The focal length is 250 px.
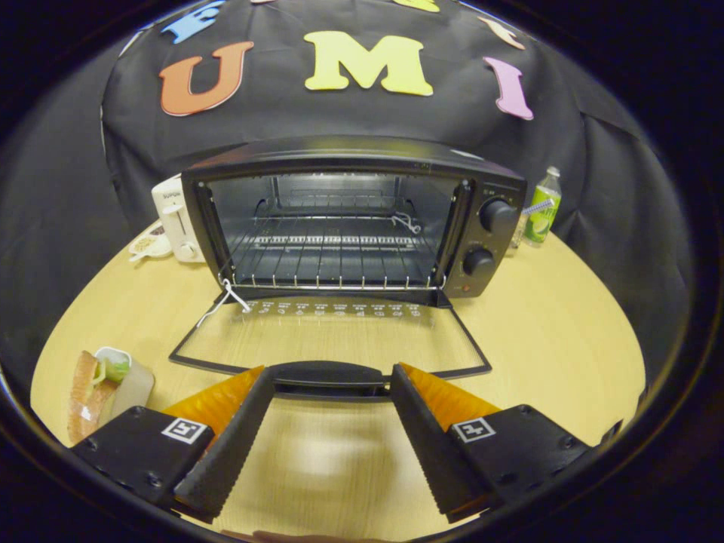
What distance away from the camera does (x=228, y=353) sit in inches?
8.46

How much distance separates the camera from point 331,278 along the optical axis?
276 millimetres

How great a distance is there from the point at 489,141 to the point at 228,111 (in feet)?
2.55

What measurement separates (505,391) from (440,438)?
18.3 cm

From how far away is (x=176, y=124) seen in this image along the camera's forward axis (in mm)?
445

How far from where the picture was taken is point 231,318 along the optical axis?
0.25 m

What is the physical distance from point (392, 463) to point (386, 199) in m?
0.43

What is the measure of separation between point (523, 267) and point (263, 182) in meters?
0.46

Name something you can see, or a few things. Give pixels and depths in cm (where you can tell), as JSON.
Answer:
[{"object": "small dish", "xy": [149, 245], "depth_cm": 37.0}, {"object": "white toaster", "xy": [176, 219], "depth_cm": 28.0}, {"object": "wire rack", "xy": [334, 260]}, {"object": "black toaster oven", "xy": [342, 219], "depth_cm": 40.3}, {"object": "white string", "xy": [245, 305]}, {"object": "green drink bottle", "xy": [541, 205]}]

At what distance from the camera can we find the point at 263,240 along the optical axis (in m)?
0.33

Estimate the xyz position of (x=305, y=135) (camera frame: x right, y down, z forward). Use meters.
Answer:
(-0.135, -0.416, 0.549)

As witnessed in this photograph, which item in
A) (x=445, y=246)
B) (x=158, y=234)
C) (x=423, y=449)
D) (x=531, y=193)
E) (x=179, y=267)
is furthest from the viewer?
(x=531, y=193)

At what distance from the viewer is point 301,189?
395 mm

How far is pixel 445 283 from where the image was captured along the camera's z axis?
0.27 m

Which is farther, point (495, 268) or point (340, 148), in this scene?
point (495, 268)

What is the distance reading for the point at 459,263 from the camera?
0.827ft

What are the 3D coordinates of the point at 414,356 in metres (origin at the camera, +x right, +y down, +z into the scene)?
(0.054, 0.095, 0.227)

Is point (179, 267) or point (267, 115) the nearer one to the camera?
point (179, 267)
